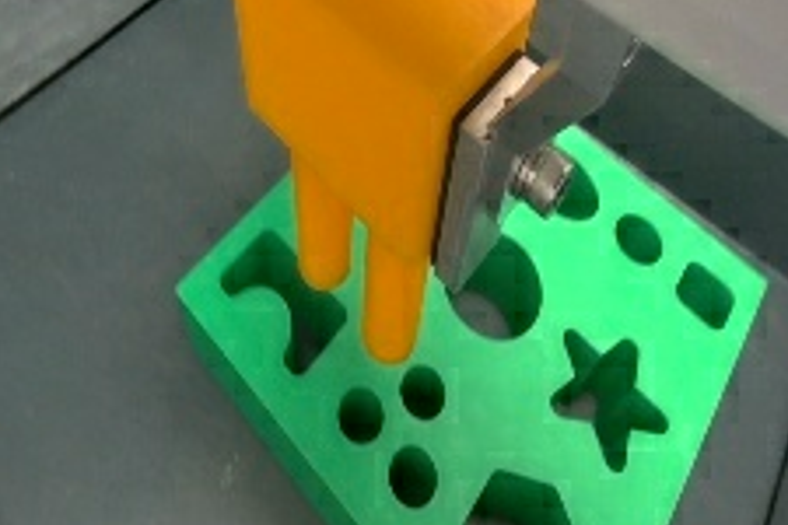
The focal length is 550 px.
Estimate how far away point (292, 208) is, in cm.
30.7
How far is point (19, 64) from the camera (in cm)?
39.5
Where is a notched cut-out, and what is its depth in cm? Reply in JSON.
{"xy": [271, 264], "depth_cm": 32.2}
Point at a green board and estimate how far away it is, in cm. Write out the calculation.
Pixel: (513, 488)
Edges: (330, 521), (706, 234)
Size in the image = sqrt((706 - 330)^2 + (521 - 234)^2) = 473 px
Actual size ≈ 24.4 cm
Distance from the camera = focal length * actual size / size in the image = 550 * 24.4 / 473 = 28.4 cm
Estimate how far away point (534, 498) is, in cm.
25.9
